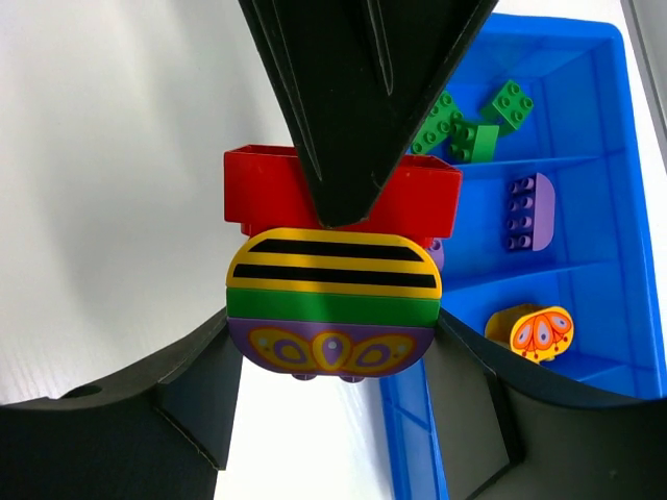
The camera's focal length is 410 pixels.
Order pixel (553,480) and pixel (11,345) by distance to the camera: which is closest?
pixel (553,480)
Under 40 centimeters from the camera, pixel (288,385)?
Yes
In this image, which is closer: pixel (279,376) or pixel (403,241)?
pixel (403,241)
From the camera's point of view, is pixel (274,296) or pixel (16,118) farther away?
pixel (16,118)
